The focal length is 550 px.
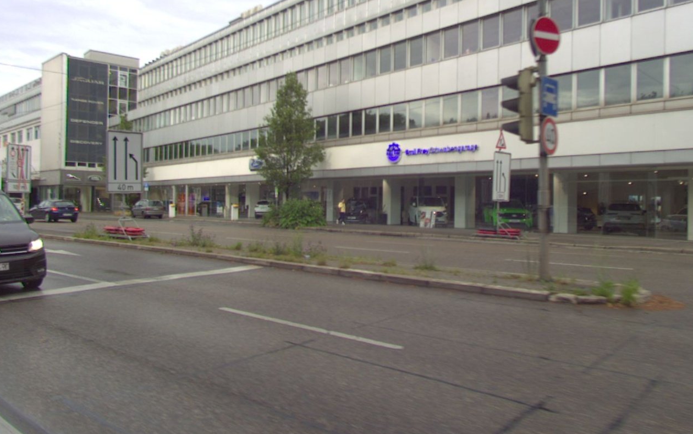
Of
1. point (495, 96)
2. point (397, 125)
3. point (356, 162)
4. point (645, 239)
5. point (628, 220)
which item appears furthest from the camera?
point (397, 125)

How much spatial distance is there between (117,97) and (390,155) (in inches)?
2077

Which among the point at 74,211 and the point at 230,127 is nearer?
the point at 74,211

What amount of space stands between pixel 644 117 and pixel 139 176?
62.7ft

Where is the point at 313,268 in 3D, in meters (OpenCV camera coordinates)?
(-0.65, 0.97, 10.85)

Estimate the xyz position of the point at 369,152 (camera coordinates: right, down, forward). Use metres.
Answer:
(1.39, -3.82, 33.34)

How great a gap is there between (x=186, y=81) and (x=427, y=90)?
40101 mm

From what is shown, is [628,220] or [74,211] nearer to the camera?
[628,220]

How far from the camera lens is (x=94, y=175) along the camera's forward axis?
229 feet

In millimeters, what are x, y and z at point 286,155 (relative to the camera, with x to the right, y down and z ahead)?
(-4397, -4387, 40021)

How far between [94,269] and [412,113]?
25.0 m

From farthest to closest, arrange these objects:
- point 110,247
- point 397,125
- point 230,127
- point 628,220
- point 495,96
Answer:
point 230,127
point 397,125
point 495,96
point 628,220
point 110,247

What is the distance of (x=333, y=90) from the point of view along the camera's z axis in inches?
1417

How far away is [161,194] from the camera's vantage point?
63.3m

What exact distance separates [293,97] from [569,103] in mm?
16573

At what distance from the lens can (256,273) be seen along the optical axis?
1098 centimetres

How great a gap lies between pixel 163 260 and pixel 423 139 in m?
19.6

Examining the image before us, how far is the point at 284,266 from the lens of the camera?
11450 millimetres

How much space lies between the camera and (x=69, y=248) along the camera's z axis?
17003 millimetres

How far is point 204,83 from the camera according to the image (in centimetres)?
5902

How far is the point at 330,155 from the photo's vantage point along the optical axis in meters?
36.1

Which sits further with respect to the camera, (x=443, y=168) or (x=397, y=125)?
(x=397, y=125)

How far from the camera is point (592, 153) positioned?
75.0 feet
